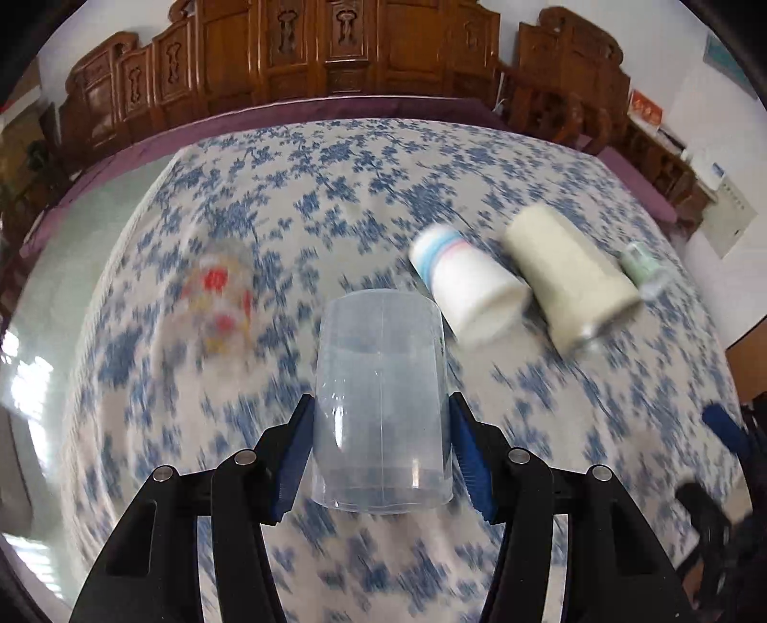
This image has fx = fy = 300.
the translucent plastic cup width across - 4.8cm
the translucent plastic cup camera range - 9.3cm
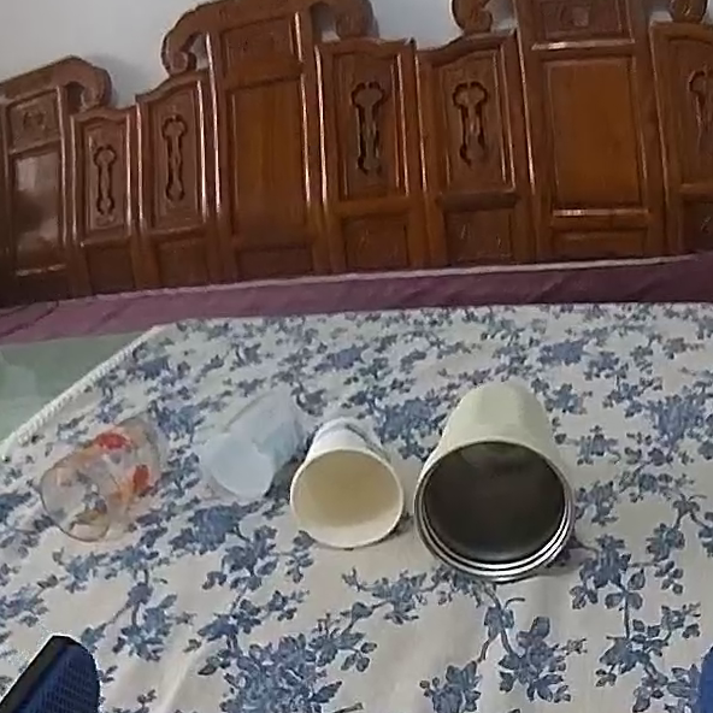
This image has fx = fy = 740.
the white paper cup at (345, 494) width across - 7.2cm
the white paper cup at (345, 494) camera range - 47.8cm
